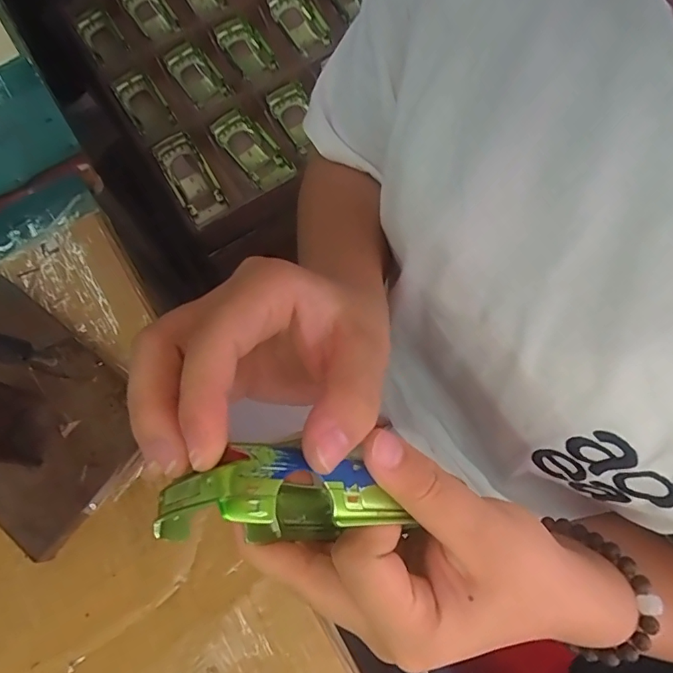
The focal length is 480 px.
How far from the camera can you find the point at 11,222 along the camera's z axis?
343 millimetres

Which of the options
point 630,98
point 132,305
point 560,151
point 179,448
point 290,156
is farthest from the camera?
point 290,156

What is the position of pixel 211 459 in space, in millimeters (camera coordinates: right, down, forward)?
(-35, 35, 136)

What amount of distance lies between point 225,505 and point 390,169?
21.8cm

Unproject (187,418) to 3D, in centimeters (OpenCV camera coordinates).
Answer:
(-4.3, 2.4, 13.8)

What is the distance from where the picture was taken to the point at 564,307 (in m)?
0.21

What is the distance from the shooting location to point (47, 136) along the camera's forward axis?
0.37 m

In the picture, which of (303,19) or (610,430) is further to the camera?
(303,19)

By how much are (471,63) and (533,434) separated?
0.17 metres

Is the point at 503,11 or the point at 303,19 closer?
the point at 503,11

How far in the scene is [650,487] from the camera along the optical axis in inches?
8.30

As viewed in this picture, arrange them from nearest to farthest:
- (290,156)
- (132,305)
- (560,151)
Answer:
(560,151) → (132,305) → (290,156)

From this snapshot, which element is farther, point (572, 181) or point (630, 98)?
point (572, 181)

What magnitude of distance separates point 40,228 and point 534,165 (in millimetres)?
325

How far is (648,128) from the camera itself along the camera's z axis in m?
0.17

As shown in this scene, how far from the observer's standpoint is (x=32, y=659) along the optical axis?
244 millimetres

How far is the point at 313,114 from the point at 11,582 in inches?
14.06

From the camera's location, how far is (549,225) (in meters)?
0.21

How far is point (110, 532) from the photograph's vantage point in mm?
264

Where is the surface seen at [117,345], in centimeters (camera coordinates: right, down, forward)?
(-13.6, 0.6, 30.1)

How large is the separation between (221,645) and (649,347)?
9.56 inches

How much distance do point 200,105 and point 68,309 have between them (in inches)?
17.99

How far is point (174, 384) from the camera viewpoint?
15.4 cm
